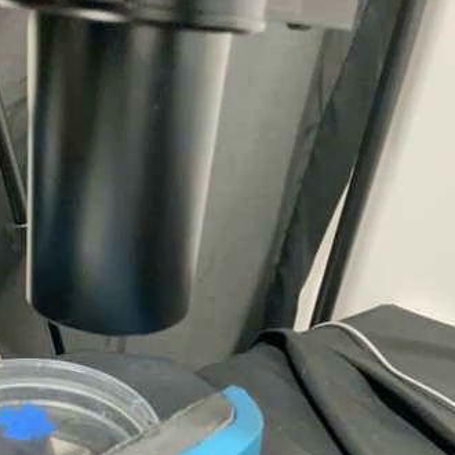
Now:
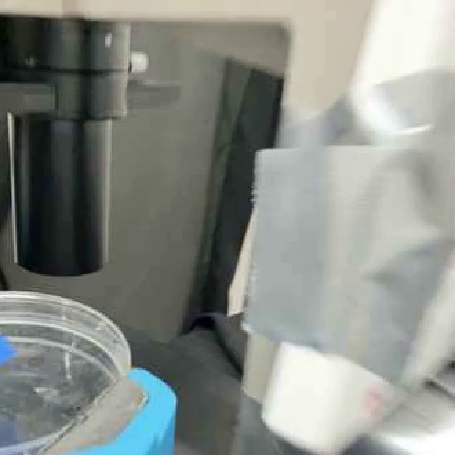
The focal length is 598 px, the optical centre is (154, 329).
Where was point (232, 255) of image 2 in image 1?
[305, 258]
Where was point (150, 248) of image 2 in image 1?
[212, 244]
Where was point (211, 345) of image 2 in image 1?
[281, 369]
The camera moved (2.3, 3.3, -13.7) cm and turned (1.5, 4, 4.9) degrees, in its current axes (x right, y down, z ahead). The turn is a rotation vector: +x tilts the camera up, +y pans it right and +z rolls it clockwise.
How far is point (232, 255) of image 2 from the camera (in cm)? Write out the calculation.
Match in image 1: (305, 258)
Lens distortion: small
Corrected for the turn = (305, 258) rotated by (-1.5, -4, -4.9) degrees = (255, 264)
Disparity in x = 255 - 232 = 23 px
Pixels from centre = 255 - 154 = 101 px
Depth = (focal length * move right - pixels from centre * move ahead) / disparity = (598 * 2.3 - 101 * (-13.7)) / 23 = (1375.4 - (-1383.7)) / 23 = 2759.1 / 23 = 120.0 cm
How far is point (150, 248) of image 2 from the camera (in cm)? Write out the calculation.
Match in image 1: (212, 244)
Lens distortion: small
Corrected for the turn = (212, 244) rotated by (-1.5, -4, -4.9) degrees = (163, 257)
Disparity in x = 163 - 150 = 13 px
Pixels from centre = 163 - 154 = 9 px
Depth = (focal length * move right - pixels from centre * move ahead) / disparity = (598 * 2.3 - 9 * (-13.7)) / 13 = (1375.4 - (-123.3)) / 13 = 1498.7 / 13 = 115.3 cm
